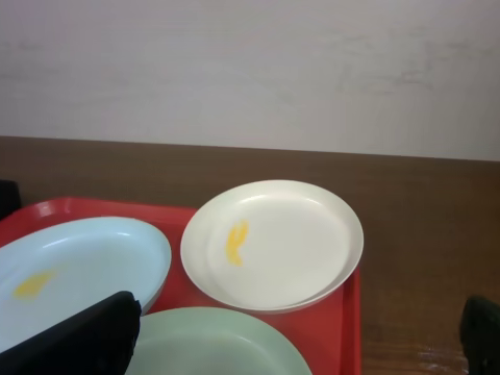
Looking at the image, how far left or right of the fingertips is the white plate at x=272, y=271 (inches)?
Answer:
1.1 in to the left
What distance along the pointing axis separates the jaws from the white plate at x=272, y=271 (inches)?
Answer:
7.9 in
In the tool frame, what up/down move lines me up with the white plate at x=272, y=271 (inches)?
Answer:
5.7 in down
